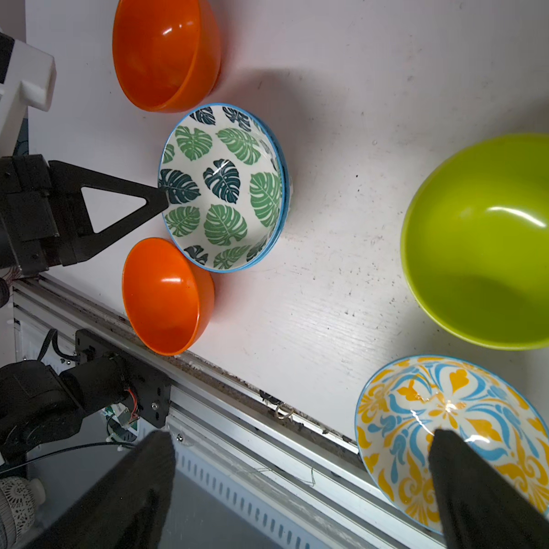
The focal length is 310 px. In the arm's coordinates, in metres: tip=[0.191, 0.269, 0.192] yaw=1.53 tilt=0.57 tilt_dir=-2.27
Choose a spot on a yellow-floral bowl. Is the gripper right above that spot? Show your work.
Yellow-floral bowl: at (426, 393)
Going straight down, the gripper lands at: (402, 311)
Error right in the image: about 0.022 m
Error up in the image: about -0.060 m
Image right, in the arm's axes = (cos(yaw), sin(yaw)) = (cos(1.53), sin(1.53)) = (0.041, 0.999)
Image up, in the arm's axes = (-sin(yaw), cos(yaw)) = (-0.999, 0.041)
Move = error right * image right + error up * image up = 0.022 * (0.041, 0.999) + (-0.060) * (-0.999, 0.041) = (0.061, 0.020) m
Target = tip + move = (0.191, 0.269) + (0.061, 0.020) = (0.252, 0.289) m
Length of the move = sqrt(0.061^2 + 0.020^2) = 0.064 m
Lined up (within 0.02 m)? 0.064 >= 0.02, so no
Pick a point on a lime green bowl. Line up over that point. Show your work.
Lime green bowl: at (521, 239)
Going straight down, the gripper lands at: (402, 311)
Error right in the image: about 0.075 m
Error up in the image: about 0.057 m
Image right, in the arm's axes = (cos(yaw), sin(yaw)) = (cos(1.53), sin(1.53)) = (0.041, 0.999)
Image up, in the arm's axes = (-sin(yaw), cos(yaw)) = (-0.999, 0.041)
Move = error right * image right + error up * image up = 0.075 * (0.041, 0.999) + 0.057 * (-0.999, 0.041) = (-0.054, 0.077) m
Target = tip + move = (0.191, 0.269) + (-0.054, 0.077) = (0.137, 0.346) m
Length of the move = sqrt((-0.054)^2 + 0.077^2) = 0.094 m
Lined up already (within 0.02 m)? 0.094 >= 0.02, so no
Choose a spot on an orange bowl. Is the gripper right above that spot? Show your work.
Orange bowl: at (167, 287)
Going straight down, the gripper lands at: (402, 311)
Error right in the image: about -0.243 m
Error up in the image: about 0.003 m
Image right, in the arm's axes = (cos(yaw), sin(yaw)) = (cos(1.53), sin(1.53)) = (0.041, 0.999)
Image up, in the arm's axes = (-sin(yaw), cos(yaw)) = (-0.999, 0.041)
Move = error right * image right + error up * image up = -0.243 * (0.041, 0.999) + 0.003 * (-0.999, 0.041) = (-0.013, -0.243) m
Target = tip + move = (0.191, 0.269) + (-0.013, -0.243) = (0.178, 0.026) m
Length of the move = sqrt((-0.013)^2 + (-0.243)^2) = 0.243 m
Lined up (within 0.02 m)? 0.243 >= 0.02, so no
